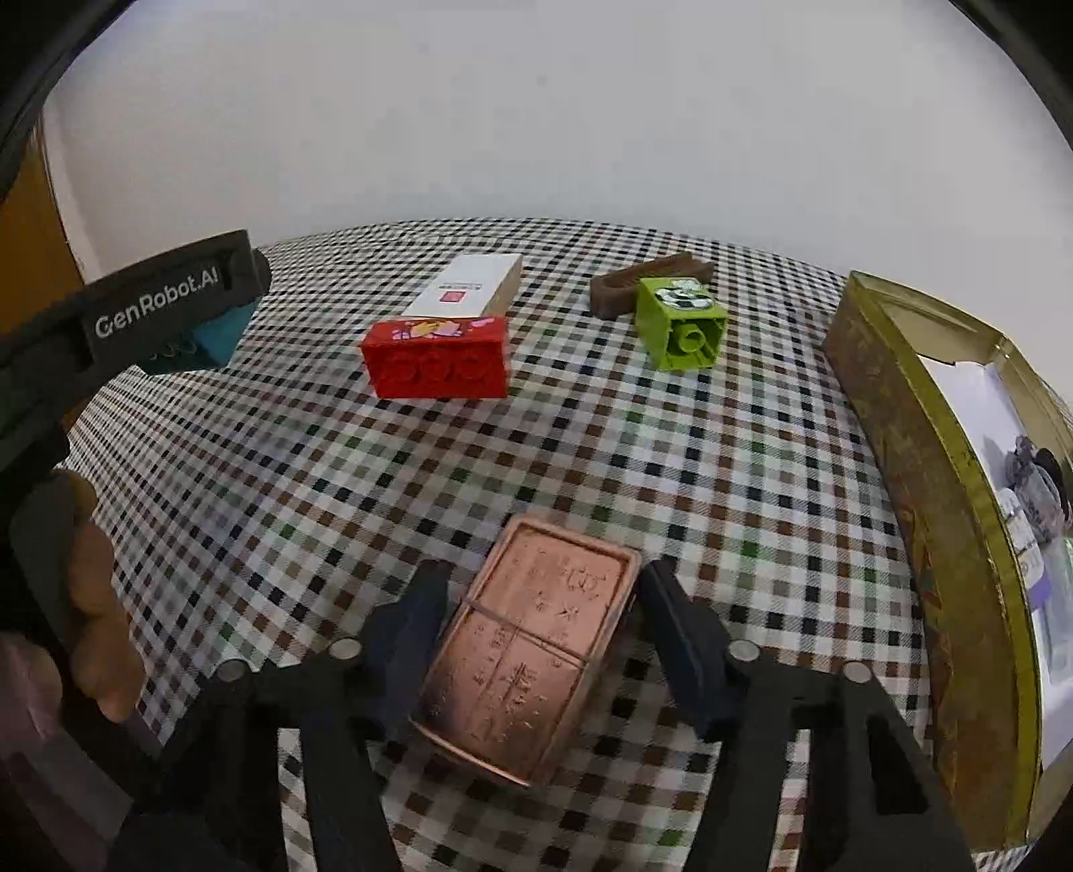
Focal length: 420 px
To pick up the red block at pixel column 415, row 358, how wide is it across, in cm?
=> 3.5 centimeters
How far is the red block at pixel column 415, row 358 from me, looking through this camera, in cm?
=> 16.8 centimeters
